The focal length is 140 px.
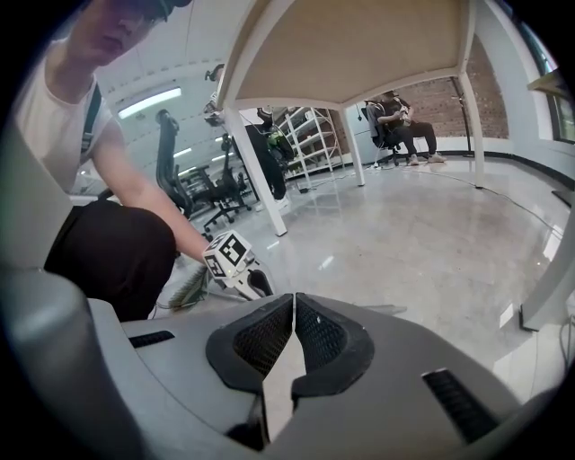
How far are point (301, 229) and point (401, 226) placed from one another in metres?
0.45

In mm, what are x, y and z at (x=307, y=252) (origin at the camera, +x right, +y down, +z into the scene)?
(54, 83, 509)

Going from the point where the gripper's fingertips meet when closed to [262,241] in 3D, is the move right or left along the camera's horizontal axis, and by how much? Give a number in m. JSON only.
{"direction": "left", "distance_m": 0.162}

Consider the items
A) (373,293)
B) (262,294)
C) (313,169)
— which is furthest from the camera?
(313,169)

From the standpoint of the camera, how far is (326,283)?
347 mm

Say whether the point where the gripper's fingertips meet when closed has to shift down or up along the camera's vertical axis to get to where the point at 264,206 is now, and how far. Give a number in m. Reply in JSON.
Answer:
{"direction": "up", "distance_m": 0.170}

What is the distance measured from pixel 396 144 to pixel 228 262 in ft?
8.04

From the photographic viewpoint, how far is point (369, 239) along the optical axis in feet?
1.46

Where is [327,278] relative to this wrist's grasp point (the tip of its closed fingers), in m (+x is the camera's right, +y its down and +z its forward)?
(0.101, 0.083, 0.254)

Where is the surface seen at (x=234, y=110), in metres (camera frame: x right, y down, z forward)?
(-0.264, -0.535, 0.463)

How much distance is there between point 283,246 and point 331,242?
21.3 cm

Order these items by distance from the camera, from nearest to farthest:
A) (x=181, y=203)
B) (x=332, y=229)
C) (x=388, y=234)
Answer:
(x=388, y=234), (x=332, y=229), (x=181, y=203)

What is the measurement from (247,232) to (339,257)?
2.435ft

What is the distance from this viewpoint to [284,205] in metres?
1.33

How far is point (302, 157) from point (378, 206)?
3.45m

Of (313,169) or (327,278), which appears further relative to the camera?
(313,169)

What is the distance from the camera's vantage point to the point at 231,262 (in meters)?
0.26

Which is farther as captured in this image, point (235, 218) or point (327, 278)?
point (235, 218)

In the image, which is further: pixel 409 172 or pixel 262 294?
pixel 409 172

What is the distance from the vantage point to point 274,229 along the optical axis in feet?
2.32

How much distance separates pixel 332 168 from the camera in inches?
129.27

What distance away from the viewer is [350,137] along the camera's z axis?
3.081 ft

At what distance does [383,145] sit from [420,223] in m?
1.93

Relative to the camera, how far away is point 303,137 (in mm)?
3442

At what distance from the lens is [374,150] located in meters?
2.16

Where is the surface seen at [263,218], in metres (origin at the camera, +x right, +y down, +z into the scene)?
(-0.257, -0.097, 1.164)

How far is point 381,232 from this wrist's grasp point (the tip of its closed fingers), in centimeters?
48.1
